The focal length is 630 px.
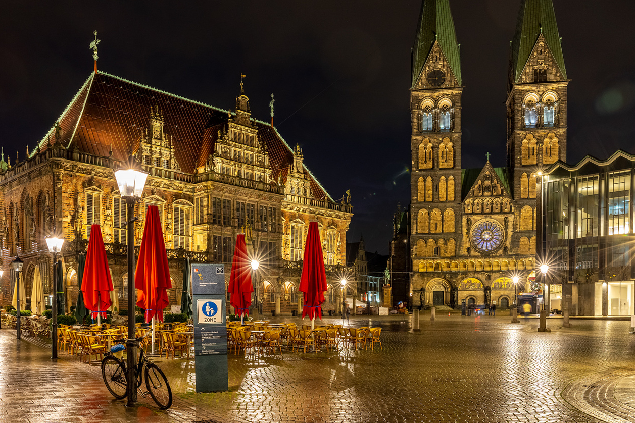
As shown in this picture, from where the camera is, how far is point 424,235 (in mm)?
74784

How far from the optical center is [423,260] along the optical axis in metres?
74.6

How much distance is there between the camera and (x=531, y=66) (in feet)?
246

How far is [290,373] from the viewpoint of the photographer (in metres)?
13.8

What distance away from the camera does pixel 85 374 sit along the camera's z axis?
13611mm

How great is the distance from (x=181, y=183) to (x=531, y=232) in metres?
44.0

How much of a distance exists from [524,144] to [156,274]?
215 ft

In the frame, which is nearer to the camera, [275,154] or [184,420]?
[184,420]

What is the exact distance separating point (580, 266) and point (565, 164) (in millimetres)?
8734

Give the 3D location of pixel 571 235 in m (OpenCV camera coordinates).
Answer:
(20.94, 2.01, 52.32)

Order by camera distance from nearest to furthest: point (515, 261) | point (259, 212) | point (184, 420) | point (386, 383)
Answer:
point (184, 420) < point (386, 383) < point (259, 212) < point (515, 261)

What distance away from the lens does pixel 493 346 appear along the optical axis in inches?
853

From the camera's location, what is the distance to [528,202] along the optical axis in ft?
244

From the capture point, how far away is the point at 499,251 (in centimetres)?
7346

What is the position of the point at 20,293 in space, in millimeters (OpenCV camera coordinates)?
(-12554, 3446, 26435)

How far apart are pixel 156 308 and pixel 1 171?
35.5 meters

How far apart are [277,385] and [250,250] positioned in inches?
1129

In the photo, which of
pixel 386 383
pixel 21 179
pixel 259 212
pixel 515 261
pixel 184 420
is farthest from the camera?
pixel 515 261

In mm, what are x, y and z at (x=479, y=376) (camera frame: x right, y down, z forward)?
(3454, 3536, 13579)

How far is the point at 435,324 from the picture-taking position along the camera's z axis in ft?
130

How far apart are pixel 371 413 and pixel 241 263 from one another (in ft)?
38.2

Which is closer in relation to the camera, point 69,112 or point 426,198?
point 69,112
